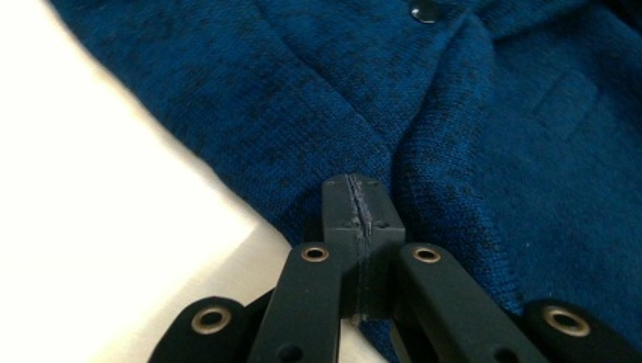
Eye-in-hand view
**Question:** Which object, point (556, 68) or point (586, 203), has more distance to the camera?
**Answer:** Point (556, 68).

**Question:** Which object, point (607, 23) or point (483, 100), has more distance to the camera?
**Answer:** Point (607, 23).

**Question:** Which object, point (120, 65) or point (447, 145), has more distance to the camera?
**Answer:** Point (120, 65).

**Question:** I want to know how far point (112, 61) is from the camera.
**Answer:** 13 cm.

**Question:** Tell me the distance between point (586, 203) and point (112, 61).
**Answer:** 20 cm.

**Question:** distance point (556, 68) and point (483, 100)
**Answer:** 6 cm.

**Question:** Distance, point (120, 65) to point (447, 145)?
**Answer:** 13 cm.

